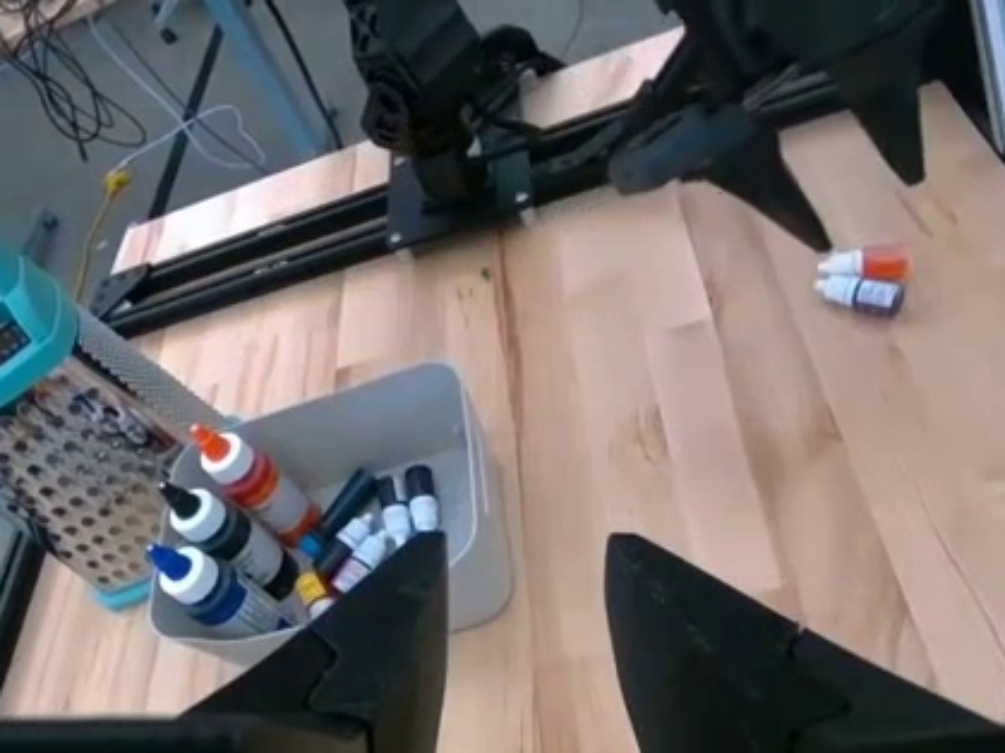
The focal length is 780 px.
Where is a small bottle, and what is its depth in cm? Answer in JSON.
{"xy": [226, 603], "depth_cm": 42.4}
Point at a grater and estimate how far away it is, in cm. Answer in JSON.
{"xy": [34, 406], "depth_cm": 43.3}
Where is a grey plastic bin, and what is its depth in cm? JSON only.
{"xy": [392, 423], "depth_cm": 48.7}
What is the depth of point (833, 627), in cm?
37.4
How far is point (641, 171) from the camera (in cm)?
34.7
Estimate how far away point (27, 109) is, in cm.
373.9
